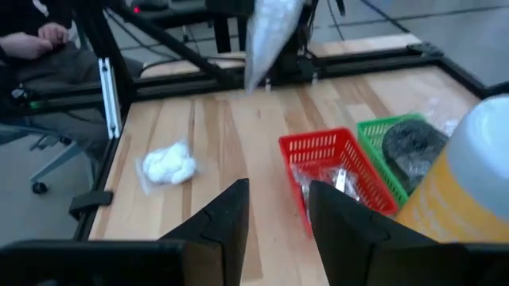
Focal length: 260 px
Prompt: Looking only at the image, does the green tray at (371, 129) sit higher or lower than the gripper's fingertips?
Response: higher

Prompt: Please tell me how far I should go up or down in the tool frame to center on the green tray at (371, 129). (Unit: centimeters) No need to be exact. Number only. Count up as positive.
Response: -7

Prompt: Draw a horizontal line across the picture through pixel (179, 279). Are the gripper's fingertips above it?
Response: yes

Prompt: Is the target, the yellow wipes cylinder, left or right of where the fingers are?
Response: right

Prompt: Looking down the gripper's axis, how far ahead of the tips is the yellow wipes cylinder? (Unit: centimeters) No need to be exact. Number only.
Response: 6

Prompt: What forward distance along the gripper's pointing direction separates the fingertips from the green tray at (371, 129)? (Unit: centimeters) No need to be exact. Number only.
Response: 30

